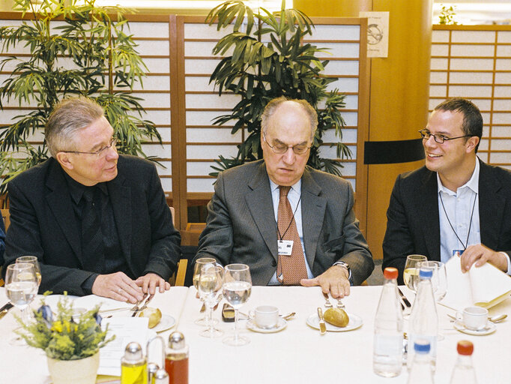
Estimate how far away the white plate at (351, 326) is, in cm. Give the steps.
Edges: (306, 322), (363, 323)
Real span ≈ 17.5 cm
Span in the image = √((363 - 306)² + (323 - 322)²) = 57 px
Focal length ≈ 570 px
Depth = focal length × real span / span in the image = 570 × 17.5 / 57 = 175.0 cm
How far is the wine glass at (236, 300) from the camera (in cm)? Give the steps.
Edges: (237, 263), (237, 346)
Real span ≈ 22.7 cm
Span in the image = 346 - 263 = 83 px
Depth = focal length × real span / span in the image = 570 × 22.7 / 83 = 155.9 cm
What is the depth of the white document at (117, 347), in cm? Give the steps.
Edges: (119, 317), (119, 376)
Real span ≈ 16.1 cm
Span in the image = 376 - 317 = 59 px
Depth = focal length × real span / span in the image = 570 × 16.1 / 59 = 155.5 cm
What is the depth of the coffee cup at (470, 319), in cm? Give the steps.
Edges: (456, 319), (488, 319)
Real span ≈ 9.4 cm
Span in the image = 488 - 456 = 32 px
Depth = focal length × real span / span in the image = 570 × 9.4 / 32 = 167.4 cm
